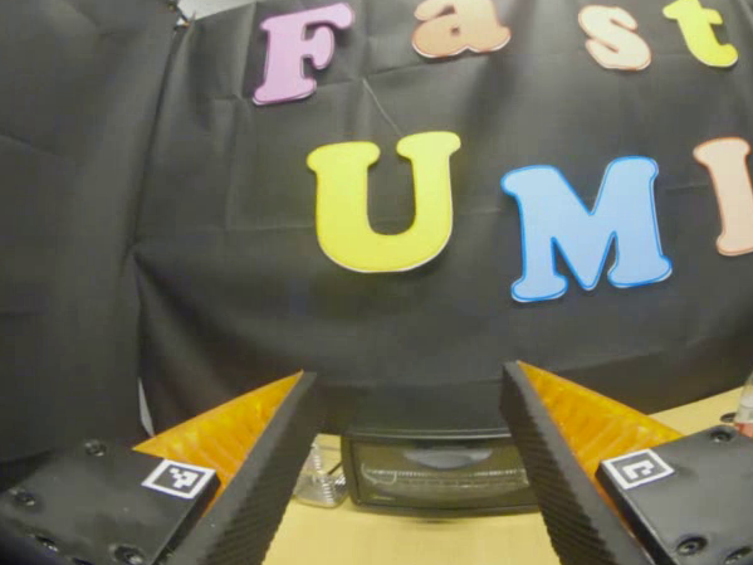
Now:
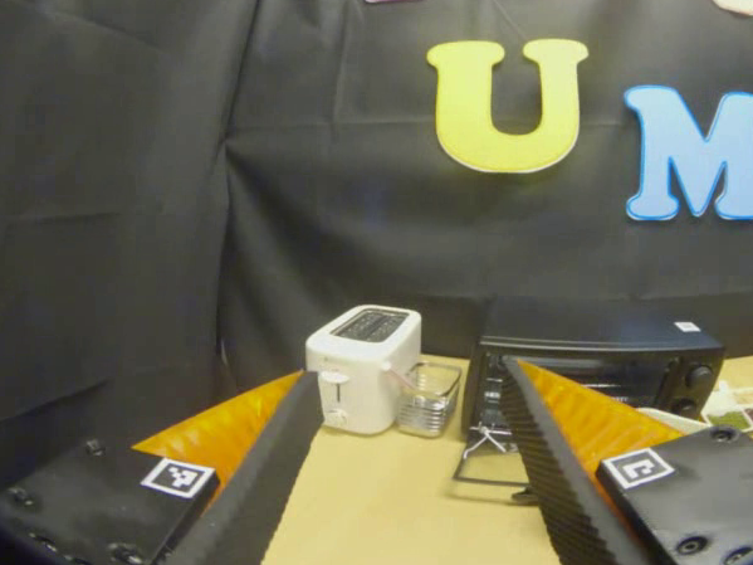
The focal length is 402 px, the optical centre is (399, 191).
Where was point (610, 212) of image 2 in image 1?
[495, 296]
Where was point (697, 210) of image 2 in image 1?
[587, 284]
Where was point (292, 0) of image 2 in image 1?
[189, 102]
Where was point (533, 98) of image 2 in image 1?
[408, 196]
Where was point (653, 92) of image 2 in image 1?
[531, 174]
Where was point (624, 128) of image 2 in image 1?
[503, 215]
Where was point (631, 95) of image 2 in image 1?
[508, 180]
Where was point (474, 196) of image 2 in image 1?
[361, 293]
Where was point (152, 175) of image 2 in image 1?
[67, 281]
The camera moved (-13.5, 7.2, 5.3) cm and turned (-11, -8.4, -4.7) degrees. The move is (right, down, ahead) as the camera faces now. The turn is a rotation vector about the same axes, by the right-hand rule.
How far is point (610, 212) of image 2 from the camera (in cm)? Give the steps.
In image 1: (495, 296)
Lens distortion: too large to triangulate
Depth by eye: about 75.7 cm
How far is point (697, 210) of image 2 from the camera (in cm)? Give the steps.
In image 1: (587, 284)
Lens distortion: too large to triangulate
Depth by eye: about 69.0 cm
